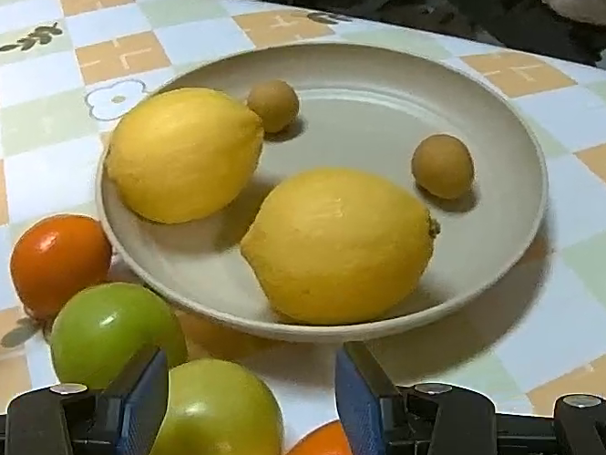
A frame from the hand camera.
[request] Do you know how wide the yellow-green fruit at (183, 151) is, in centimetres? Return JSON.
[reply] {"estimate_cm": 5.8}
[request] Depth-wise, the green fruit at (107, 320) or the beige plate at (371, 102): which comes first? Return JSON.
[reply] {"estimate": "green fruit"}
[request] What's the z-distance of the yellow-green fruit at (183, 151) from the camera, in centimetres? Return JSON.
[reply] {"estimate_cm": 26.9}
